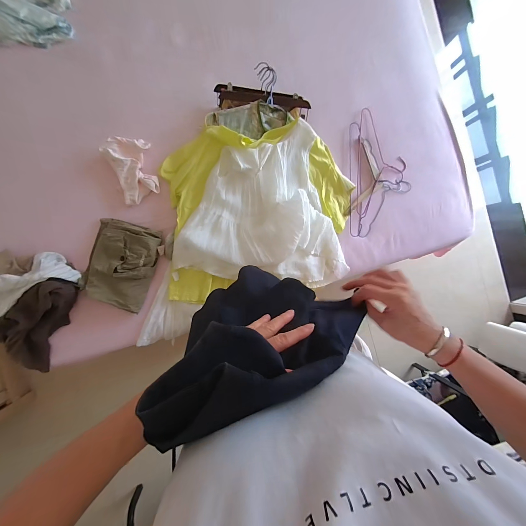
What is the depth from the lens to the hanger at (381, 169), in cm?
90.8
